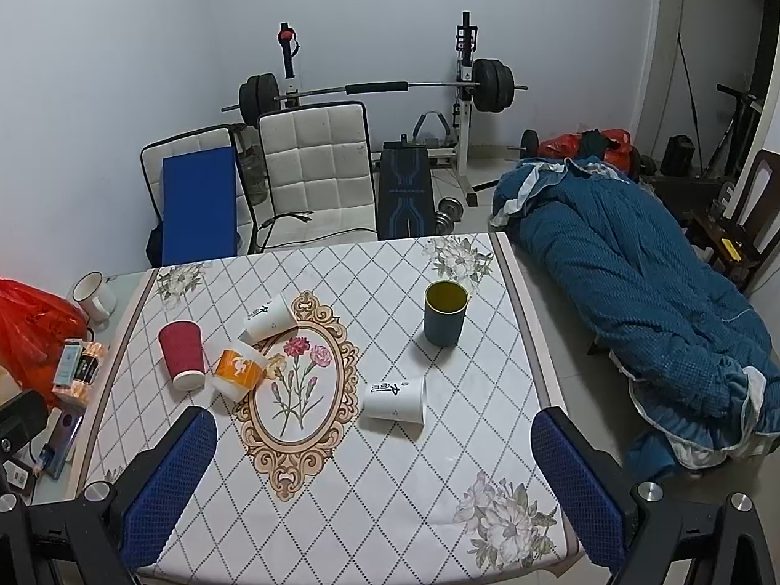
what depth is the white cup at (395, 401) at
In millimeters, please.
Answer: 539 mm
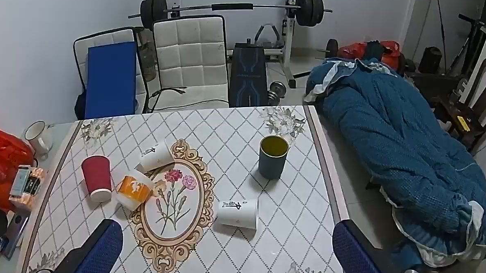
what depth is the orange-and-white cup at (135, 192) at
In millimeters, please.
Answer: 582 mm
